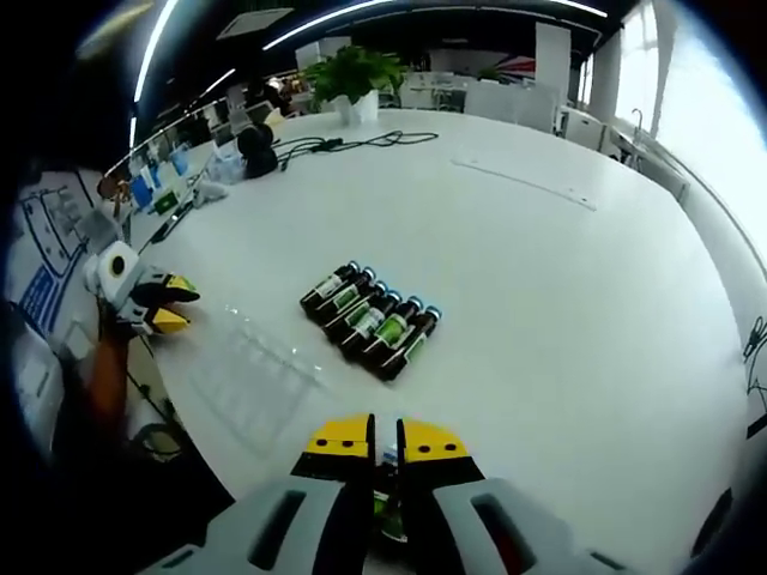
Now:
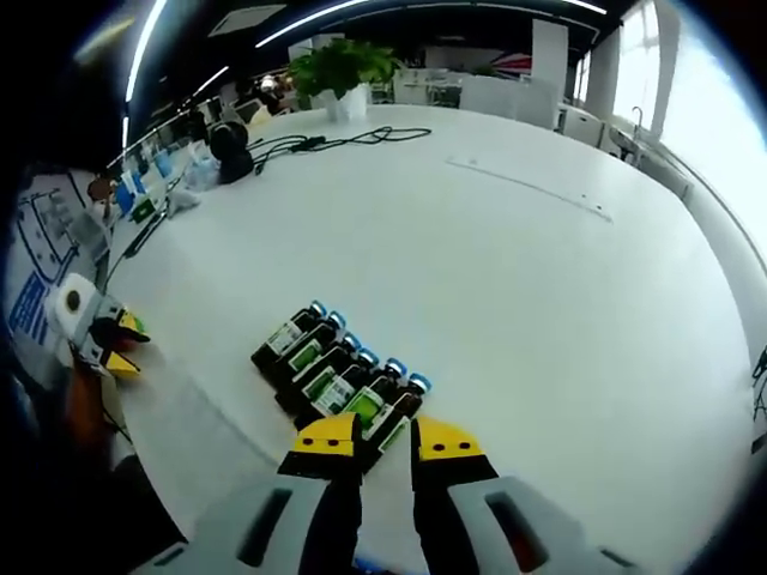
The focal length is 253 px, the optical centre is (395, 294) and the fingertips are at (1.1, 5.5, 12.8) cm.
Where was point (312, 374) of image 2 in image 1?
[352, 308]
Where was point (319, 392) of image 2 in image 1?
[358, 319]
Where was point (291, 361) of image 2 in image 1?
[335, 300]
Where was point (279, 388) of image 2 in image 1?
[325, 322]
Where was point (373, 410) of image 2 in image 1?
[399, 330]
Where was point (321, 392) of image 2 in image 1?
[360, 319]
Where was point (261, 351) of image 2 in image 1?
[309, 296]
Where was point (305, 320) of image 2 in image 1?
[344, 274]
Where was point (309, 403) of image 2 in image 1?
[351, 327]
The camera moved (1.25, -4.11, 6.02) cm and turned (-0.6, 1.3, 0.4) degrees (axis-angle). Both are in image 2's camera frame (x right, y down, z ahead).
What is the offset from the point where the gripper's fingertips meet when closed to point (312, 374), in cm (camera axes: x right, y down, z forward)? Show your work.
Same point in image 1: (352, 308)
Lens distortion: too large to triangulate
Estimated depth ≈ 15.0 cm
Right of the camera ≈ -5.3 cm
Down from the camera ≈ 5.1 cm
From the fingertips = (right, down, depth) - fingertips = (-5.3, 5.1, 15.0) - (1.1, 5.5, 12.8) = (-6.4, -0.4, 2.2) cm
Would closing now pinch that exact spot? no
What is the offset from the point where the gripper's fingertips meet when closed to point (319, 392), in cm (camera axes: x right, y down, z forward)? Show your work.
Same point in image 1: (358, 319)
Lens distortion: too large to triangulate
Estimated depth ≈ 14.3 cm
Right of the camera ≈ -4.7 cm
Down from the camera ≈ 6.1 cm
From the fingertips = (right, down, depth) - fingertips = (-4.7, 6.1, 14.3) - (1.1, 5.5, 12.8) = (-5.8, 0.6, 1.5) cm
Would closing now pinch that exact spot? no
